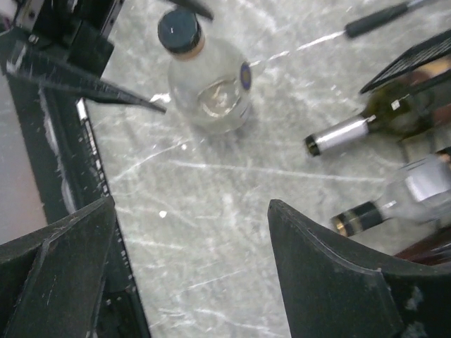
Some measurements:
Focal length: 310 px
Side of the dark bottle @ (408, 108) with respect to the end effector: left or right? right
What's the forward offset of the dark bottle @ (408, 108) from the fingertips along the tool axis? 191 mm
